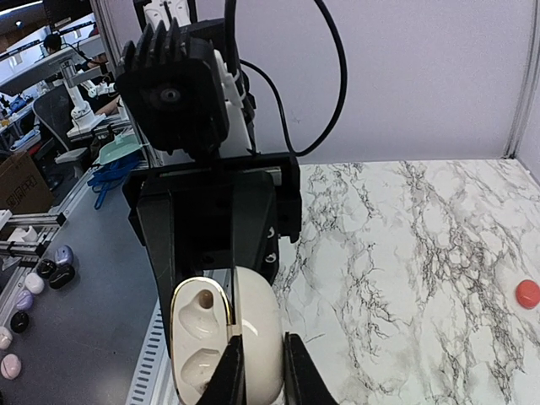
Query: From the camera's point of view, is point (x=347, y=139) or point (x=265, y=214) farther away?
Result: Point (x=347, y=139)
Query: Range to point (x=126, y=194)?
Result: 0.158m
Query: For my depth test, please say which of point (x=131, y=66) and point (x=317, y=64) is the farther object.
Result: Point (x=317, y=64)
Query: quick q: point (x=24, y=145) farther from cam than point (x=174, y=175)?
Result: Yep
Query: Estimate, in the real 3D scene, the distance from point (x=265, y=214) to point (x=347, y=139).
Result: 0.613m
